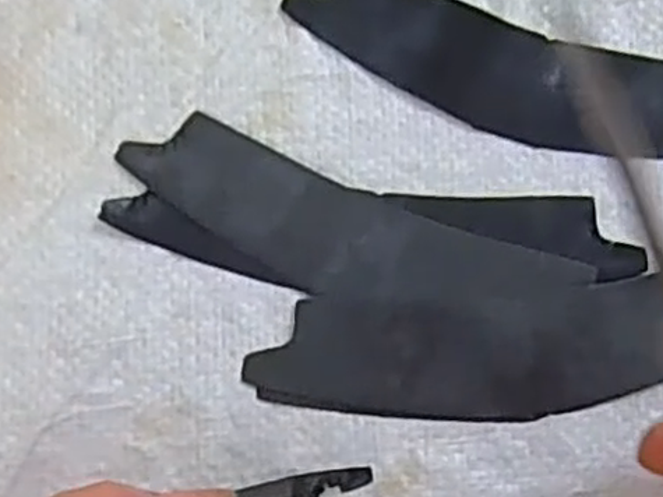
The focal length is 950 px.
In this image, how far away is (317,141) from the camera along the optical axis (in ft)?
0.964

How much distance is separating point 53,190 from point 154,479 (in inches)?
3.57

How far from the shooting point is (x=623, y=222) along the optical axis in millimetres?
280

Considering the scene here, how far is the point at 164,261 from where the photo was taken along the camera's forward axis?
29.0 cm

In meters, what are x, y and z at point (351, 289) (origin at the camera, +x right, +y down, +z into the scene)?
(0.006, 0.012, 0.280)

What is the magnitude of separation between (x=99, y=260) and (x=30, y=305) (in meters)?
0.024

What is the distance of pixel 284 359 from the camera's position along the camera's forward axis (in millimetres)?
280

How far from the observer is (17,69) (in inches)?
11.97

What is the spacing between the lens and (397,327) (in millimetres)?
274

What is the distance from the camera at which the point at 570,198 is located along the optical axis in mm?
285

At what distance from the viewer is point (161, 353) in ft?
0.931

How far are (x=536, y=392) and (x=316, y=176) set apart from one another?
92 mm

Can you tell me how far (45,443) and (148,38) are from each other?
123 millimetres

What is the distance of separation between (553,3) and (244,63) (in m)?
0.097

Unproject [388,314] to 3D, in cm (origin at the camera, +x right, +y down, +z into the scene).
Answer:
(1.7, 1.9, 27.6)

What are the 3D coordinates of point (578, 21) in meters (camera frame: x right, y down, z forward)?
(0.077, -0.071, 0.294)

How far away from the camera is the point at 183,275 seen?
0.289 m
